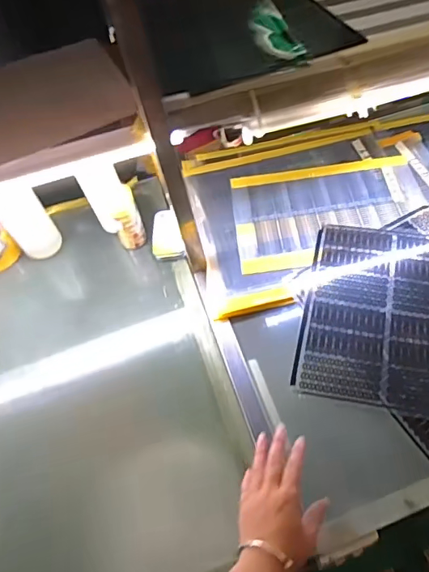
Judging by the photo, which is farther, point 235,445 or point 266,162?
point 266,162

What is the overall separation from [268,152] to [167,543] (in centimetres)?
81.3

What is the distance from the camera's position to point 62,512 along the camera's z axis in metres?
0.738

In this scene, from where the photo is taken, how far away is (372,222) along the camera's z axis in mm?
844

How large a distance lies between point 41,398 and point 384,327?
1.842 ft

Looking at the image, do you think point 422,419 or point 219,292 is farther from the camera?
point 219,292

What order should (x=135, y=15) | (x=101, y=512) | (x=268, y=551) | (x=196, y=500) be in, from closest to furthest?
(x=268, y=551) < (x=135, y=15) < (x=101, y=512) < (x=196, y=500)

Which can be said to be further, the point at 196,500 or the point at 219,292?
the point at 196,500

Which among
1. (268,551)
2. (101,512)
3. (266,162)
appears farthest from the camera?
(266,162)

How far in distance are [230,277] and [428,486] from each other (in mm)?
452

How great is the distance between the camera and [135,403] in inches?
33.91

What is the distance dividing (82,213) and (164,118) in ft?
1.247

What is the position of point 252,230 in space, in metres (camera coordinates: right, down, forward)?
(0.077, -0.108, 0.876)

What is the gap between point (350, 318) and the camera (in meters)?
0.739

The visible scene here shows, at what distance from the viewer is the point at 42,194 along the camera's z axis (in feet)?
2.852

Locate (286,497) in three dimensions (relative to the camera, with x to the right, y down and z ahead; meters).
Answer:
(0.081, 0.233, 0.492)

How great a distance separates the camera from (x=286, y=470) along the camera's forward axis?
0.519 meters

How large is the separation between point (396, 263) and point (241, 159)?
0.418 meters

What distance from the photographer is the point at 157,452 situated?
0.869 m

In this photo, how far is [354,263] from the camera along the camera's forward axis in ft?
2.597

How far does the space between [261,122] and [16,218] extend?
1.646 ft

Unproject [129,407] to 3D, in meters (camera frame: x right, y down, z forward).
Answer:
(-0.150, 0.222, 0.854)

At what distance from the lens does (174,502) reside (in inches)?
34.28
